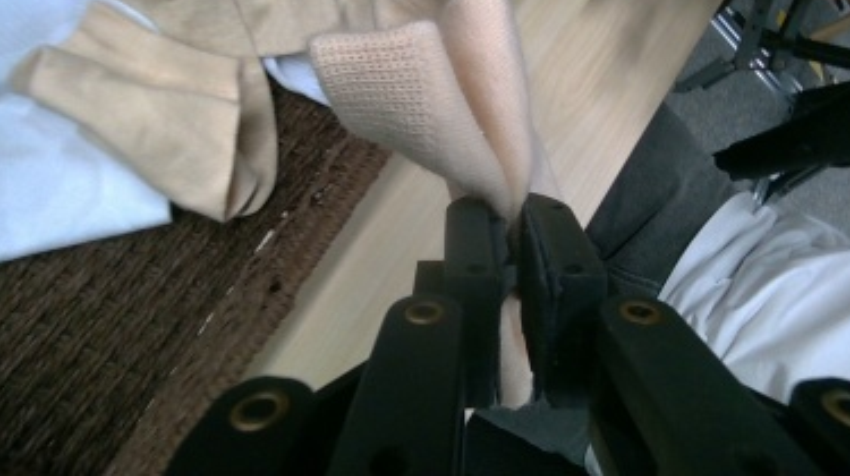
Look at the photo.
Prompt: In relation to the beige cloth @ (168, 100), is the white cloth @ (810, 307) right or left in the image?
Response: right

Prompt: Is the beige cloth @ (168, 100) wider than a width of 3 centimetres? (Y/N)
Response: Y

Prompt: Which direction in the image, down or up, should the white cloth @ (810, 307) be moved toward the beige cloth @ (168, 100)?
Response: up

Prompt: If the gripper picked up the beige cloth @ (168, 100), would it bring it closer to the camera or farther from the camera to place it at the white cloth @ (810, 307)?
Response: farther

